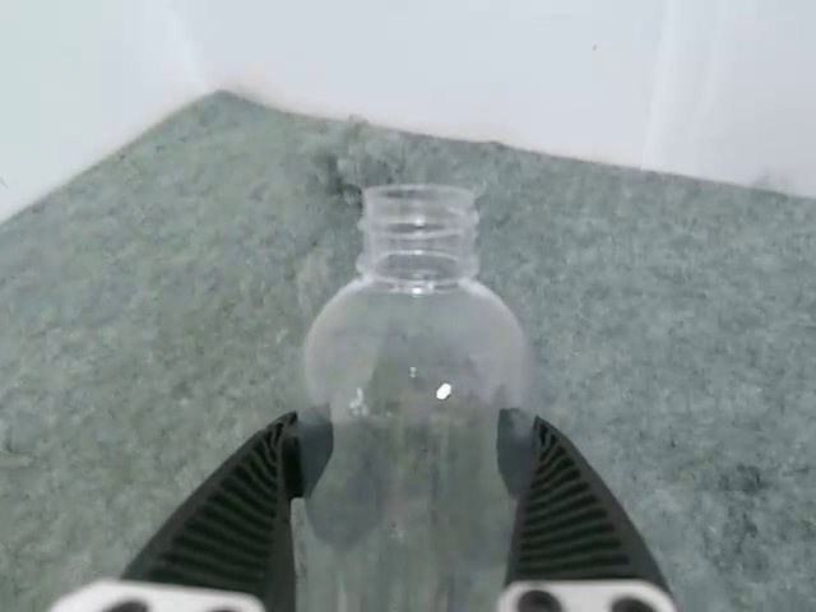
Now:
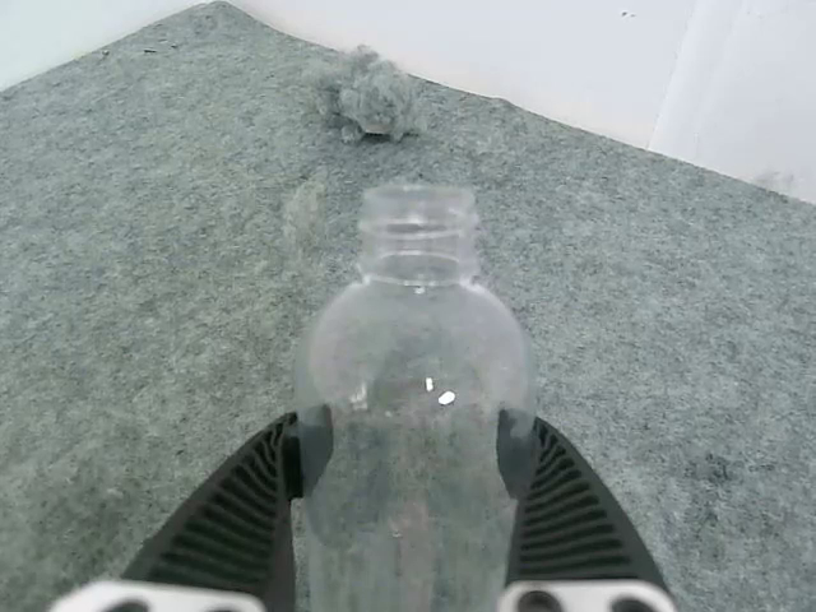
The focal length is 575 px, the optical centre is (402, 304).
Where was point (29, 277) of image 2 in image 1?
[72, 374]
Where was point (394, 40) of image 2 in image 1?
[384, 102]
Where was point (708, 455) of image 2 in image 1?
[739, 466]
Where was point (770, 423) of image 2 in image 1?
[799, 425]
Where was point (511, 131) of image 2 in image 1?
[505, 171]
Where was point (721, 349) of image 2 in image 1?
[739, 357]
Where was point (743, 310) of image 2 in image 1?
[758, 314]
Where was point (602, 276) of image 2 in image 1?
[611, 299]
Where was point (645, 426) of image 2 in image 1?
[672, 444]
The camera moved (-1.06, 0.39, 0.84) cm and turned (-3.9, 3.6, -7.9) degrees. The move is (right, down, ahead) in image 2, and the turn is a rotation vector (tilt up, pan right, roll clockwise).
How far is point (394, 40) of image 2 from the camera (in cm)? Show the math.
Same point in image 1: (384, 102)
Lens distortion: small
Without the rotation = (384, 102) rotated by (3.9, -3.6, 7.9) degrees = (378, 53)
Parallax in x = 378 − 394 = -16 px
Pixels from centre = 378 − 402 = -24 px
Depth = (focal length × move right − pixels from centre × move ahead) / parallax = (575 × (-1.06) − (-24) × 0.84) / (-16) = (-609.5 − (-20.16)) / (-16) = -589.34 / (-16) = 36.8 cm
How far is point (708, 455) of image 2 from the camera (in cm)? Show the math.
Same point in image 1: (739, 466)
Lens distortion: small
Without the rotation = (739, 466) rotated by (3.9, -3.6, 7.9) degrees = (665, 460)
Parallax in x = 665 − 708 = -43 px
Pixels from centre = 665 − 402 = 263 px
Depth = (focal length × move right − pixels from centre × move ahead) / parallax = (575 × (-1.06) − 263 × 0.84) / (-43) = (-609.5 − 220.92) / (-43) = -830.42 / (-43) = 19.3 cm
